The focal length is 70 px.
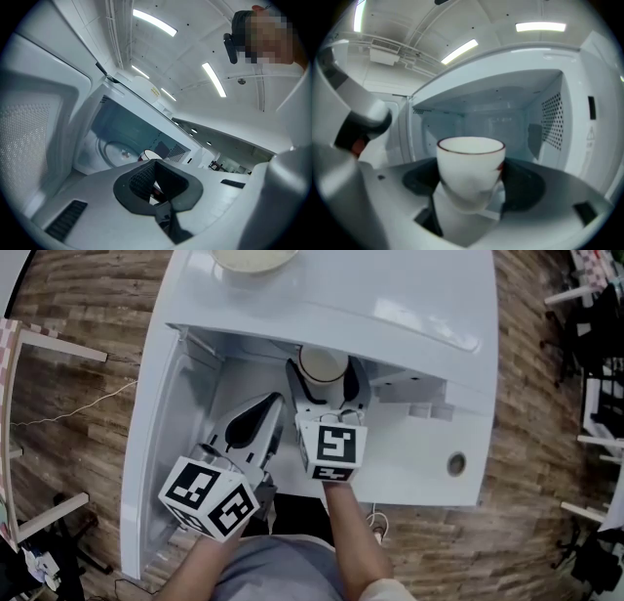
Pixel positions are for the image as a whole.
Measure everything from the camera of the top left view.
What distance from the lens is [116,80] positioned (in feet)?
0.34

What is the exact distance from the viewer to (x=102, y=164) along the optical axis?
0.17 meters

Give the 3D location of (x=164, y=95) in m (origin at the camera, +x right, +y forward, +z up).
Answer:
(0.697, 5.204, 2.107)

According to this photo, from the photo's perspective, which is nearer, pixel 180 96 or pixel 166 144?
pixel 166 144

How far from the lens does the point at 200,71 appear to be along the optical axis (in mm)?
2394

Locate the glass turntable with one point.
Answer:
(117, 152)

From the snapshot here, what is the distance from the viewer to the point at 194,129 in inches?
203.26

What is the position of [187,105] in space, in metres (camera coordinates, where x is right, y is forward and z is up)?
(2.253, 4.811, 1.275)

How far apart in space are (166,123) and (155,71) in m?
5.28

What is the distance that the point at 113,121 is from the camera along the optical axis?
13.29 inches

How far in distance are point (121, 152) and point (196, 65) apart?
3649mm

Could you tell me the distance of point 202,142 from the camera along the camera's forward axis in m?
5.33

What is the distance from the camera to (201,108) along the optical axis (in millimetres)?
3812

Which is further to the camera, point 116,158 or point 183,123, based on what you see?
point 183,123

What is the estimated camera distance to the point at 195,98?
4236 millimetres

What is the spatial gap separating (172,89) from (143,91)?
213.66 inches

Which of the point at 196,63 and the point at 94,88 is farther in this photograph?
the point at 196,63

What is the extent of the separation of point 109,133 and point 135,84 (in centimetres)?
27.0
